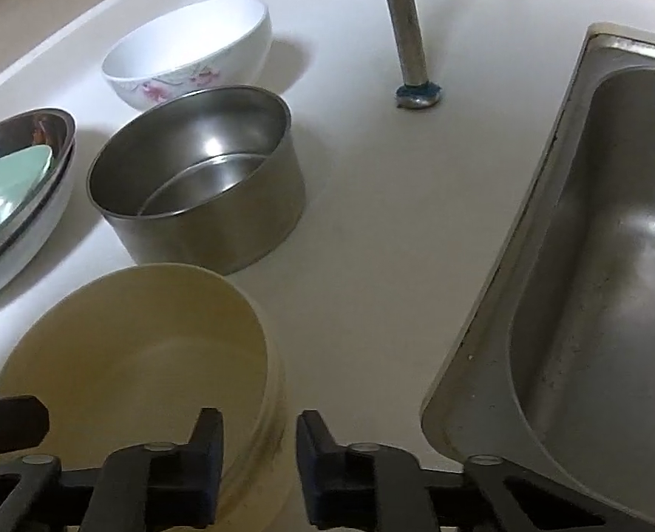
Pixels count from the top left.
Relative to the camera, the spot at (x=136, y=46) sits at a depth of 385 millimetres.
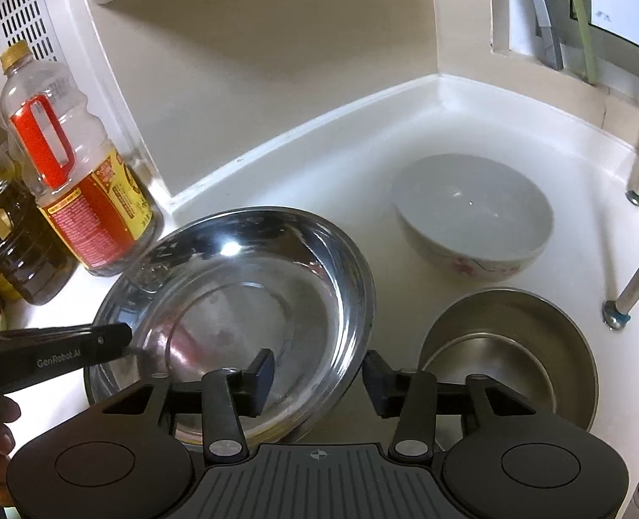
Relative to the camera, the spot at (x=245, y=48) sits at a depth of 254 millimetres.
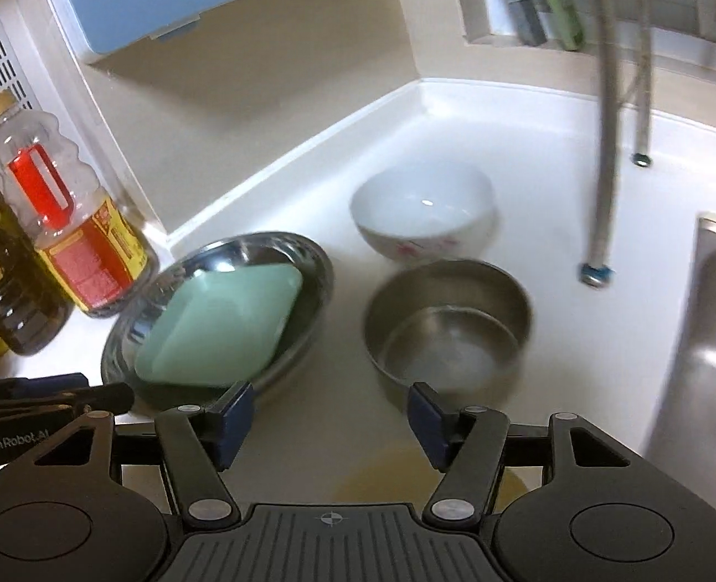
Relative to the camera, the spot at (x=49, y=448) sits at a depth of 64 millimetres.
